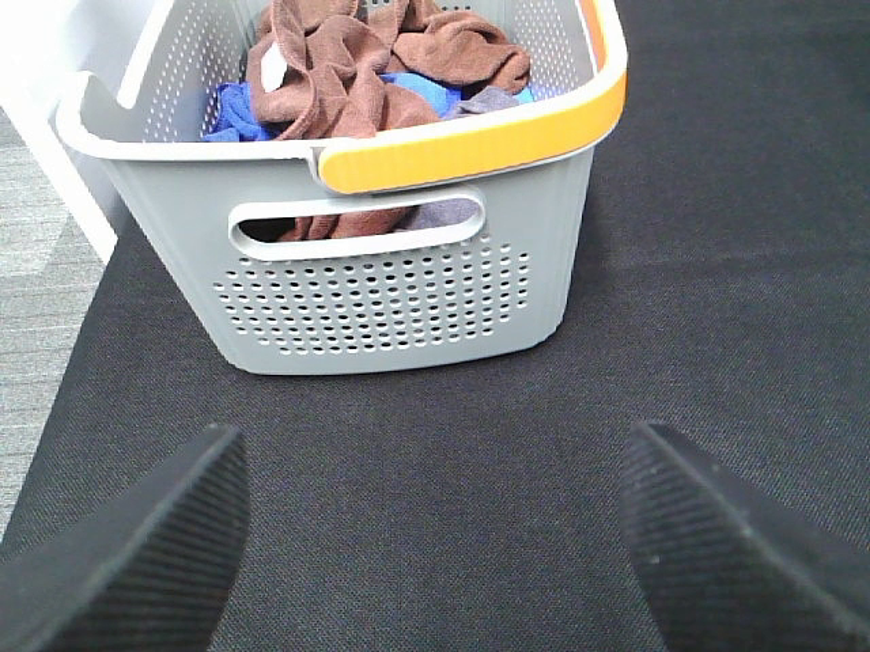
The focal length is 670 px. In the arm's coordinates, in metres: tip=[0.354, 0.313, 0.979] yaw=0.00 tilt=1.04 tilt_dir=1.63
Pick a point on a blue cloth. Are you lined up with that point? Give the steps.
Blue cloth: pixel (230, 116)
Where the gripper would land if lowered straight down: below the image
Offset right in the image ≈ -0.160 m
Offset up in the image ≈ 0.358 m
Image right, in the arm's axes = (cos(yaw), sin(yaw)) = (cos(0.00), sin(0.00)) = (1.000, 0.000)
Image up, in the arm's axes = (-sin(yaw), cos(yaw)) = (0.000, 1.000)
Move = offset right · image right + offset up · image up = -0.160 · (1.000, 0.000) + 0.358 · (0.000, 1.000) = (-0.160, 0.358) m
Target = tip + move = (0.354, 0.313) + (-0.160, 0.358) = (0.194, 0.671) m
Length of the move = √((-0.160)² + 0.358²) = 0.392 m
Lined up (within 0.02 m)? 0.392 ≥ 0.02, so no
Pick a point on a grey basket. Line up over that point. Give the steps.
Grey basket: pixel (393, 292)
Where the gripper would land if lowered straight down: below the image
Offset right in the image ≈ -0.032 m
Offset up in the image ≈ 0.175 m
Image right, in the arm's axes = (cos(yaw), sin(yaw)) = (cos(0.00), sin(0.00)) = (1.000, 0.000)
Image up, in the arm's axes = (-sin(yaw), cos(yaw)) = (0.000, 1.000)
Move = offset right · image right + offset up · image up = -0.032 · (1.000, 0.000) + 0.175 · (0.000, 1.000) = (-0.032, 0.175) m
Target = tip + move = (0.354, 0.313) + (-0.032, 0.175) = (0.322, 0.488) m
Length of the move = √((-0.032)² + 0.175²) = 0.178 m
Already lined up (within 0.02 m)? 0.178 ≥ 0.02, so no
